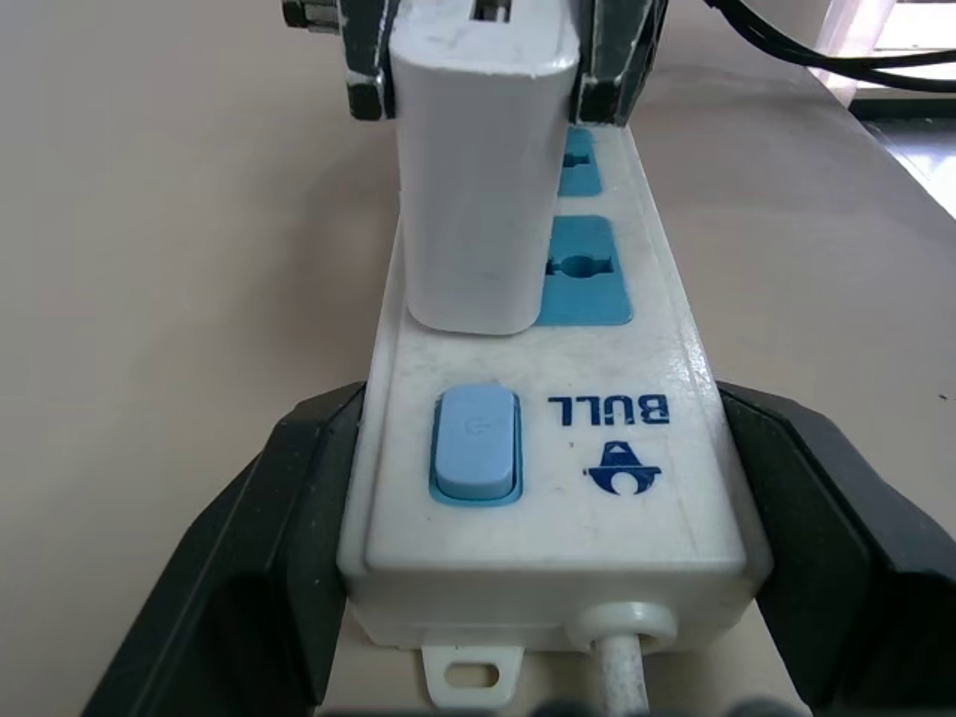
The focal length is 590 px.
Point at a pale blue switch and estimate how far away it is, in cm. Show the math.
Location: (475, 411)
Endpoints: (435, 441), (514, 442)
Apparent size = sqrt((514 - 435)^2 + (442 - 441)^2) = 79 px
Actual size ≈ 1.1 cm
Distance from the camera = focal length * actual size / apparent size = 590 * 1.1 / 79 = 8.2 cm
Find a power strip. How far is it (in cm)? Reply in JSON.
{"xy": [629, 534], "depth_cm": 7.9}
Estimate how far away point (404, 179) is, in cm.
8.5
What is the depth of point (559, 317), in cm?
10.8
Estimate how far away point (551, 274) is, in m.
0.118
